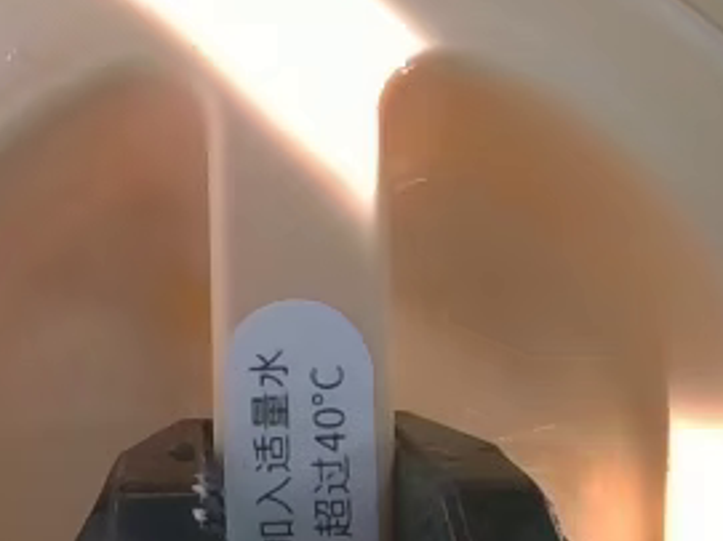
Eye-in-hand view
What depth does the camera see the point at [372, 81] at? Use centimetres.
10.3 cm, roughly.

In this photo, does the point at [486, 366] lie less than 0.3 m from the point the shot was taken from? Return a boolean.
True

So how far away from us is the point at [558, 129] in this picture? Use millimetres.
I'd say 111 mm.

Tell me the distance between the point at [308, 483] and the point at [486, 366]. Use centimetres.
Straight line: 4.1 cm.

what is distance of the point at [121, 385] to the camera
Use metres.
0.112 m or so.

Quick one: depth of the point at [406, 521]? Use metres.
Close to 0.086 m.

